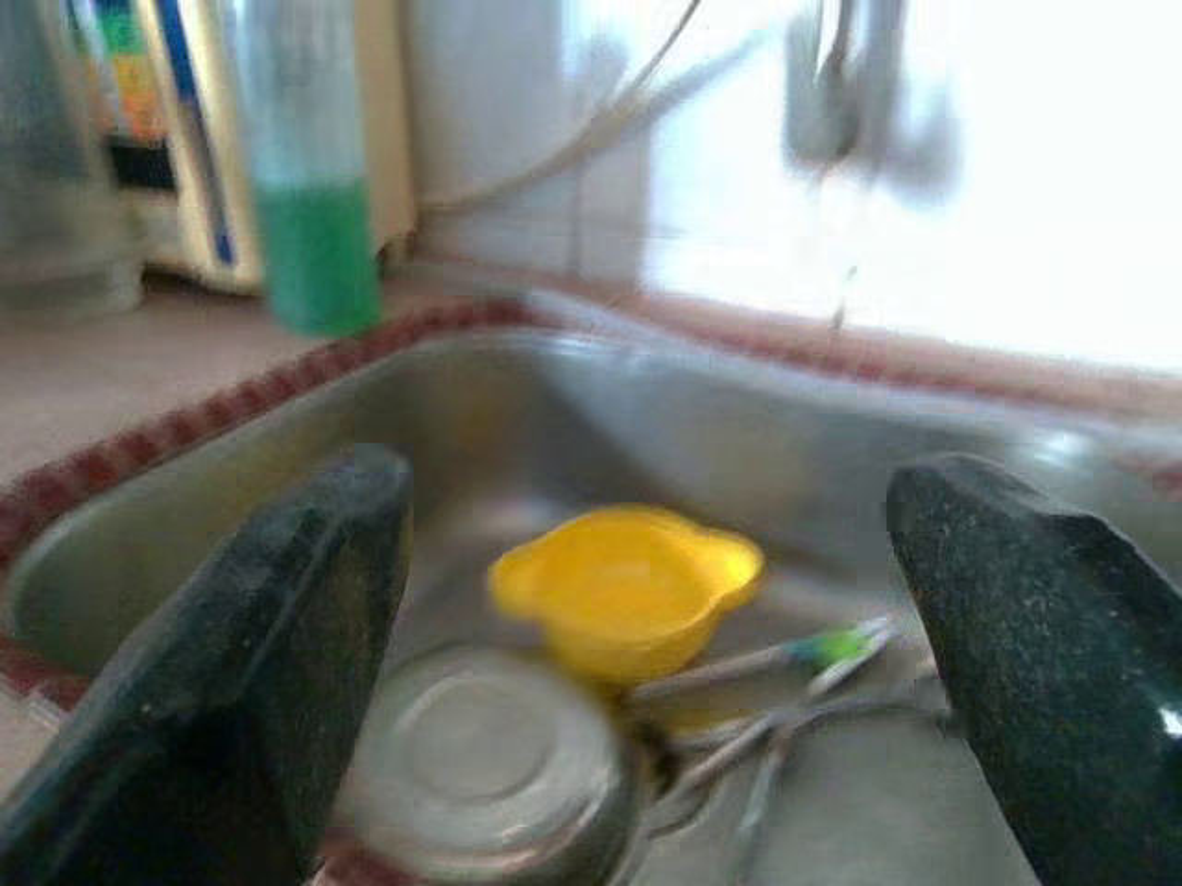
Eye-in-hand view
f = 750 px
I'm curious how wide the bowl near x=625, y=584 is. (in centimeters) about 10.1 cm
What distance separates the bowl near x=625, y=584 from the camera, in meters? about 0.391 m
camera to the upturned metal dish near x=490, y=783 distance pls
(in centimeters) about 31.3 cm
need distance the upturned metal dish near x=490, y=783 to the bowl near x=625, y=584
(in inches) about 4.7 in
